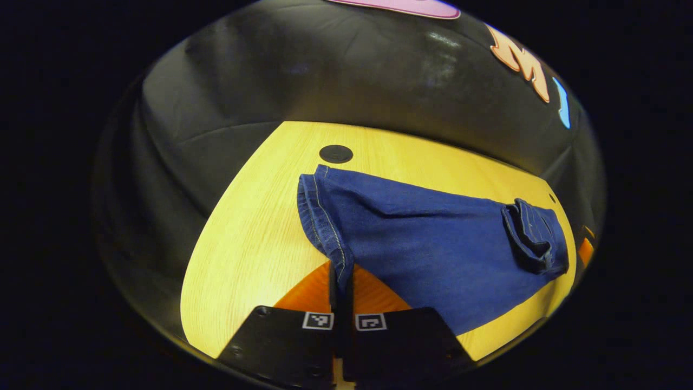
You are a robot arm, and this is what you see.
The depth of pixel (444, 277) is 160 millimeters.
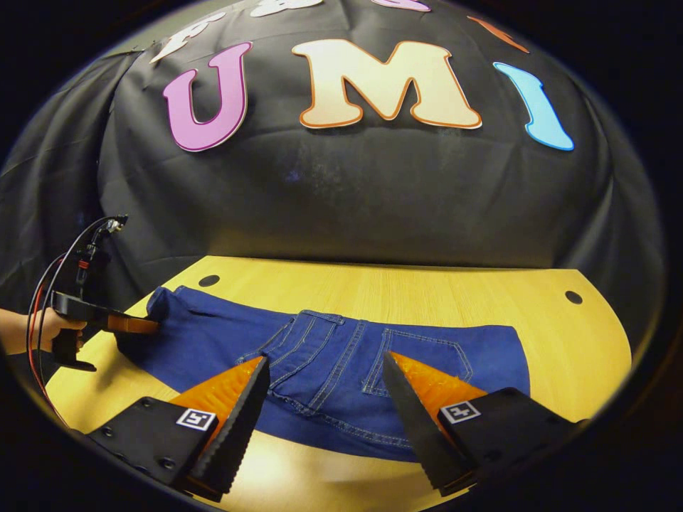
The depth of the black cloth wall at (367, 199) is 446 millimeters.
